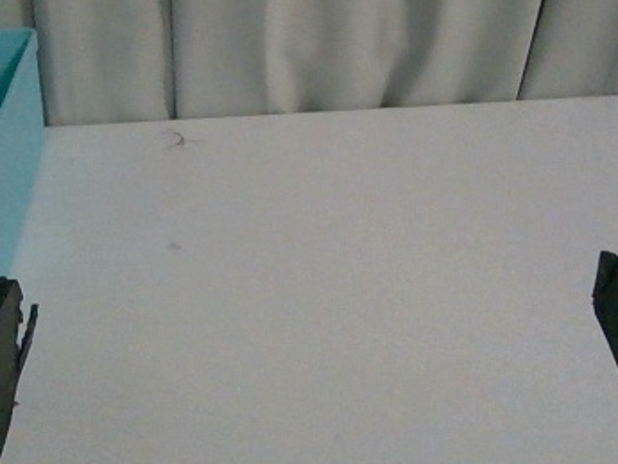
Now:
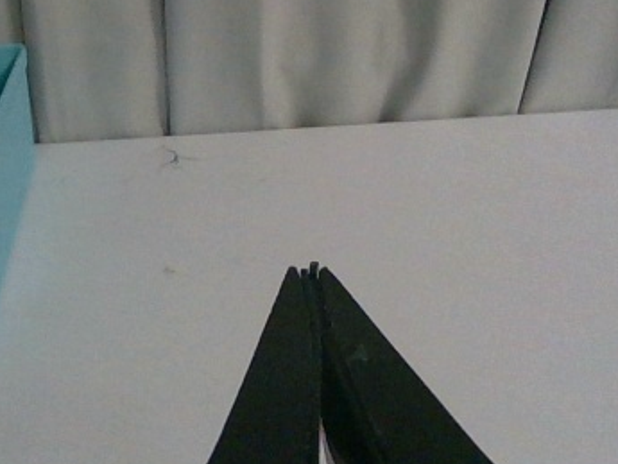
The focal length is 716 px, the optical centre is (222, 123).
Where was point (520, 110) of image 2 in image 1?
[519, 96]
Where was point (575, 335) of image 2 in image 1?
[569, 310]
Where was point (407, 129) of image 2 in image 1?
[408, 114]
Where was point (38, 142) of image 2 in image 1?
[48, 125]
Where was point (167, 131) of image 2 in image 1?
[173, 115]
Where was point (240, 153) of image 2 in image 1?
[245, 136]
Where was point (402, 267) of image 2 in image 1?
[401, 245]
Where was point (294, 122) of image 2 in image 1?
[297, 107]
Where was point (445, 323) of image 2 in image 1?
[442, 297]
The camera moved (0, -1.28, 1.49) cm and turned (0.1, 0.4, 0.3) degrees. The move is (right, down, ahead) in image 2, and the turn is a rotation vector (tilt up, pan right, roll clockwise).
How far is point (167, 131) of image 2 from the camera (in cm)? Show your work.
Match in image 1: (173, 115)
Lens distortion: small
Corrected for the turn = (173, 115) rotated by (-0.1, -0.4, -0.3) degrees = (168, 117)
Disparity in y = 117 - 131 = -14 px
Pixels from centre = 117 - 123 = -6 px
Depth = (focal length × move down - pixels from centre × move ahead) / disparity = (716 × (-1.28) - (-6) × 1.49) / (-14) = (-916.48 - (-8.94)) / (-14) = -907.54 / (-14) = 64.8 cm
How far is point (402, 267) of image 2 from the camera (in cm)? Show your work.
Match in image 1: (401, 245)
Lens distortion: small
Corrected for the turn = (401, 245) rotated by (-0.1, -0.4, -0.3) degrees = (396, 245)
Disparity in y = 245 - 267 = -22 px
Pixels from centre = 245 - 123 = 122 px
Depth = (focal length × move down - pixels from centre × move ahead) / disparity = (716 × (-1.28) - 122 × 1.49) / (-22) = (-916.48 - 181.78) / (-22) = -1098.26 / (-22) = 49.9 cm
